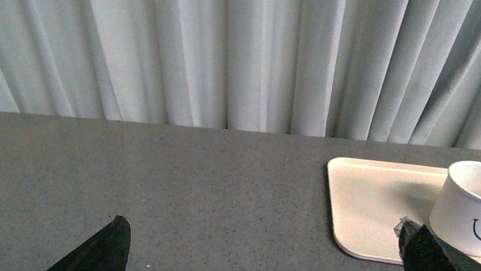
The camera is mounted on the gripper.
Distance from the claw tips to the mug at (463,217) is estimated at 0.37 metres.
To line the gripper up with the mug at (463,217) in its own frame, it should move 0.25 metres to the right and 0.17 metres down.
